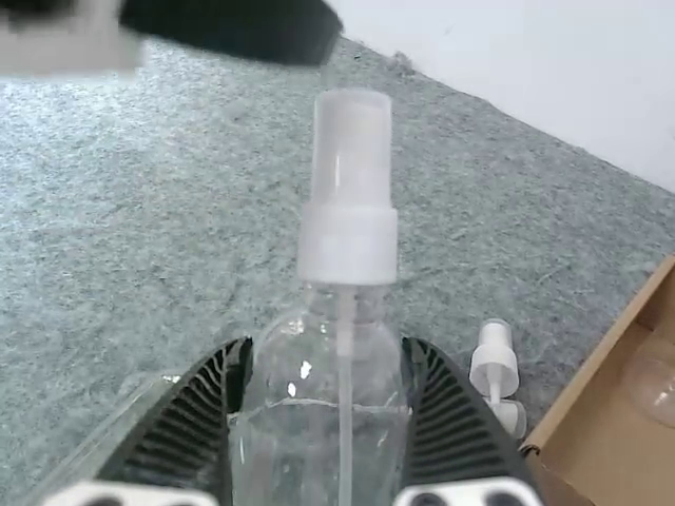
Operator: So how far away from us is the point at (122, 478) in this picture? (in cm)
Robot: From the lens, the point at (122, 478) is about 7.7 cm away.
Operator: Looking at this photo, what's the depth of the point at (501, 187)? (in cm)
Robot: The estimated depth of the point at (501, 187) from the camera is 40.9 cm.
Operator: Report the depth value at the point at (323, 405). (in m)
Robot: From the lens, the point at (323, 405) is about 0.118 m away.
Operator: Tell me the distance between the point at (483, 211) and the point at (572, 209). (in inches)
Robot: The distance separating the point at (483, 211) and the point at (572, 209) is roughly 3.0 in.
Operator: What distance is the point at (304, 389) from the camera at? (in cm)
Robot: The point at (304, 389) sits 11.8 cm from the camera.
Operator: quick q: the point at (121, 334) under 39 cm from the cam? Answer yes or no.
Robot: yes
